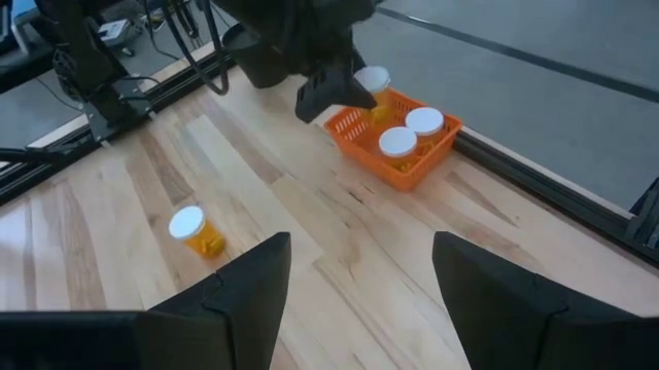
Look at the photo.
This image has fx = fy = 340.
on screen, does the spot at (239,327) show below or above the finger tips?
below

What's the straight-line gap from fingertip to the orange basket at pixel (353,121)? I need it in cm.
about 39.9 centimeters

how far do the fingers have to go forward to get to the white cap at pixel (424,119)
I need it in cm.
about 32.0 centimeters

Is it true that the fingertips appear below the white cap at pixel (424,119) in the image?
yes

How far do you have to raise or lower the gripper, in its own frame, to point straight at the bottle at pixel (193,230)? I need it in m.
0.131 meters down

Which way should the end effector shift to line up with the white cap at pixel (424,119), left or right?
right

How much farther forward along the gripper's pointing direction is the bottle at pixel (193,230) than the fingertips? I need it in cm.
about 25.4 centimeters

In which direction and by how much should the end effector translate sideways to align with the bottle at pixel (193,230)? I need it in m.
0.173 meters to the left

